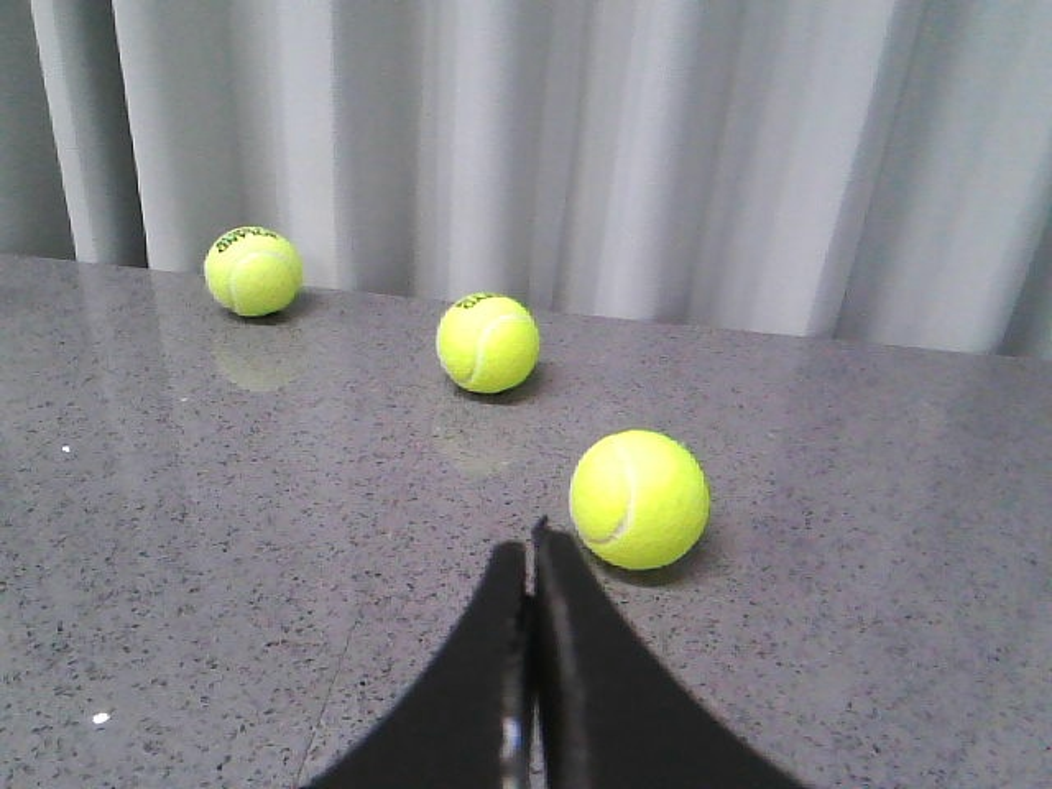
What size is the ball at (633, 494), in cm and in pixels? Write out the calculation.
Actual size ≈ 6.5 cm
Edge pixels: (588, 449), (687, 548)
Size in the image = √((687 - 588)² + (548 - 449)²) = 140 px
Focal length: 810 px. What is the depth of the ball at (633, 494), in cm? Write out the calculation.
Distance from the camera = focal length × actual size / size in the image = 810 × 6.5 / 140 = 37.6 cm
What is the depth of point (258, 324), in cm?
61.4
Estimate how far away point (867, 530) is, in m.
0.447
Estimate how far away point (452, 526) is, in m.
0.418
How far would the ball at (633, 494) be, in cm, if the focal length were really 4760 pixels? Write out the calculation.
Distance from the camera = focal length × actual size / size in the image = 4760 × 6.5 / 140 = 221.0 cm
